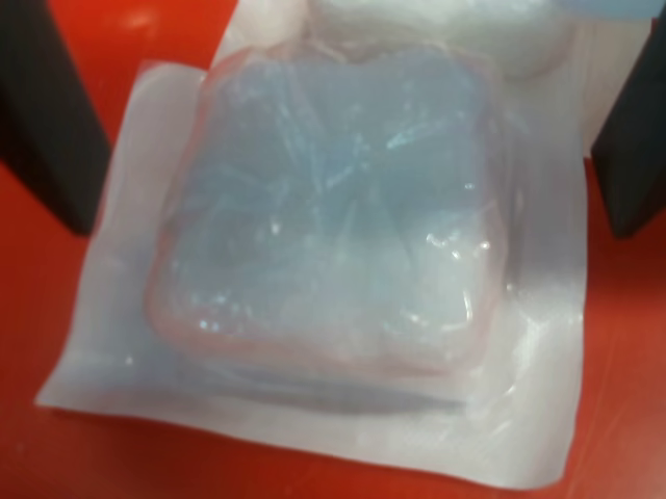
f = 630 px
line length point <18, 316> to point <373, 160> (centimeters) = 7.7
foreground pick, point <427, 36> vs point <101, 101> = point <427, 36>
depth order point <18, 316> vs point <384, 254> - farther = point <18, 316>
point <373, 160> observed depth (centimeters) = 9.2
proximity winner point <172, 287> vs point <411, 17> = point <172, 287>
